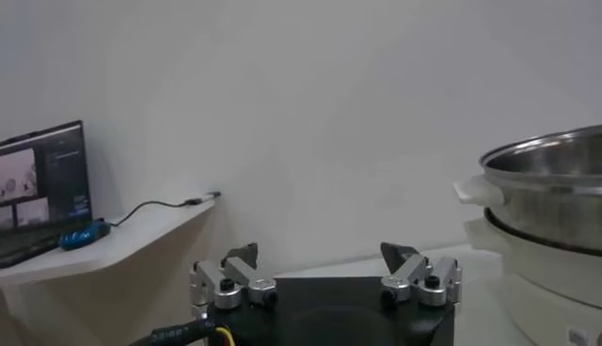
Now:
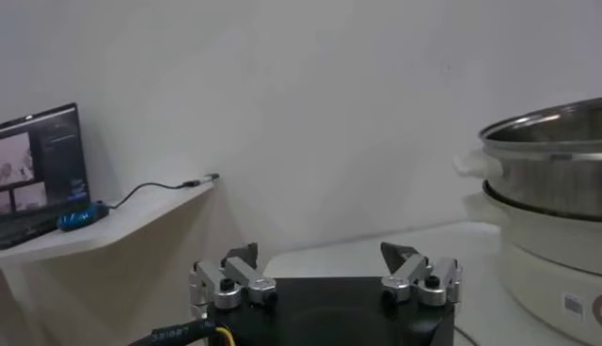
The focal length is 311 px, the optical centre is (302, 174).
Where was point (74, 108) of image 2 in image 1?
[80, 125]
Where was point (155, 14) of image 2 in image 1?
[162, 36]
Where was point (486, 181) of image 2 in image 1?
[488, 209]
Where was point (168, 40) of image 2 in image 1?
[174, 61]
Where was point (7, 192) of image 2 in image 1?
[9, 207]
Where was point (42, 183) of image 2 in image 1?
[45, 199]
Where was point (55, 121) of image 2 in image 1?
[61, 138]
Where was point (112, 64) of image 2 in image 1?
[118, 83]
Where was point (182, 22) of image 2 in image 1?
[188, 43]
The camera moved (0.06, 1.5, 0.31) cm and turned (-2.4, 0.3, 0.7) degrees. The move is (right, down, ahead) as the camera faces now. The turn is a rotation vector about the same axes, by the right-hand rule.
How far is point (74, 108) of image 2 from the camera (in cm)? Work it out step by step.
In image 1: (80, 125)
Lens distortion: small
Corrected for the turn = (80, 125) rotated by (2.4, -0.3, -0.7) degrees = (75, 114)
Disparity in y = 114 − 108 = 6 px, too small to triangulate
Estimated depth ≈ 73.6 cm
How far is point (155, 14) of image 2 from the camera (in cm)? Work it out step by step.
In image 1: (162, 36)
Lens distortion: small
Corrected for the turn = (162, 36) rotated by (2.4, -0.3, -0.7) degrees = (155, 22)
Disparity in y = 22 − 14 = 8 px, too small to triangulate
Estimated depth ≈ 68.6 cm
